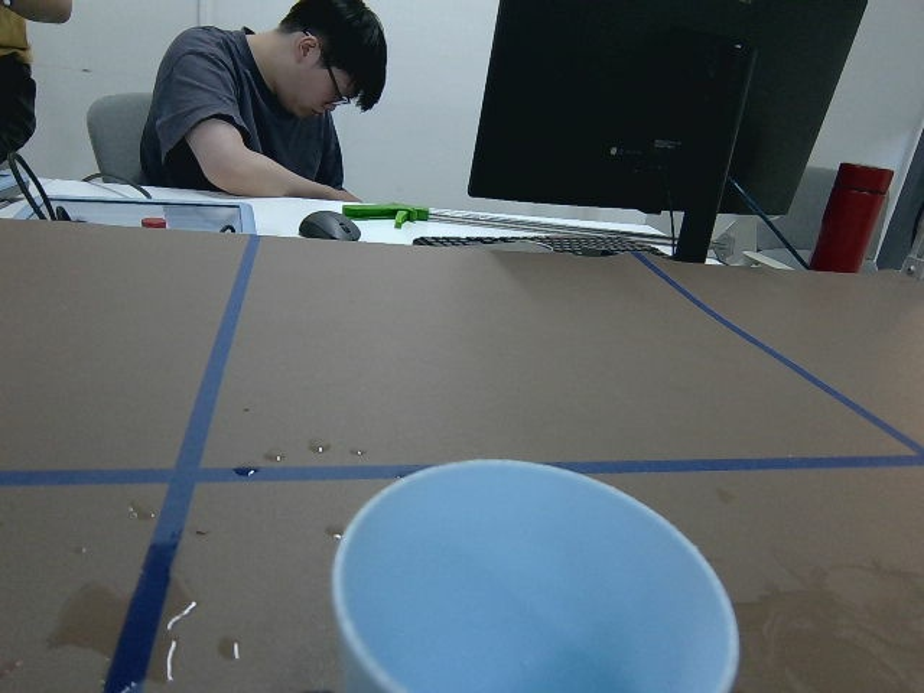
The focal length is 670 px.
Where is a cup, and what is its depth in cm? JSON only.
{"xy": [506, 576], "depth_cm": 16.9}
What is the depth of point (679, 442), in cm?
36.2
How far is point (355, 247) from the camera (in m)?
0.641
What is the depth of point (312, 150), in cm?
142.5
